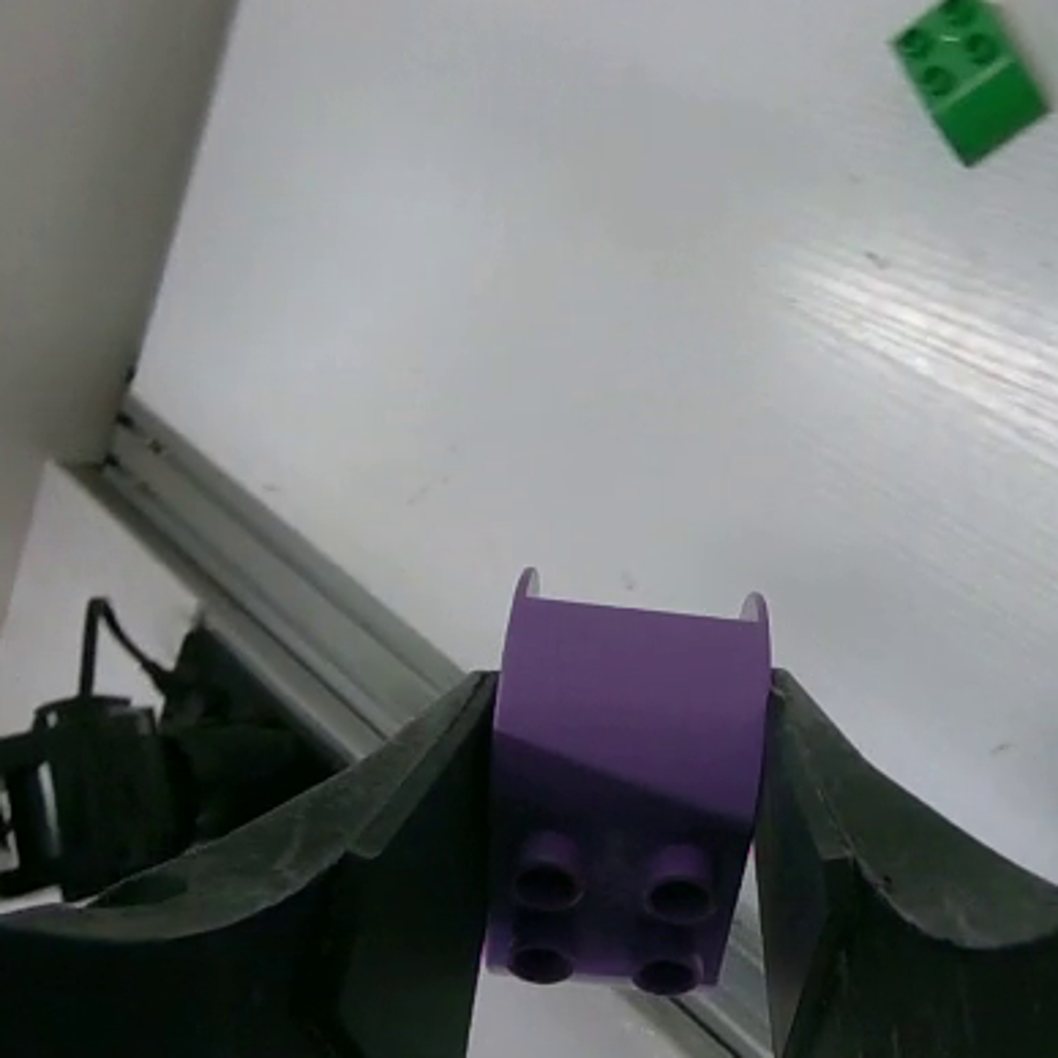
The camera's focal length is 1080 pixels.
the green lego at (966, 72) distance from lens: 34.6 centimetres
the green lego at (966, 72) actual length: 4.9 centimetres
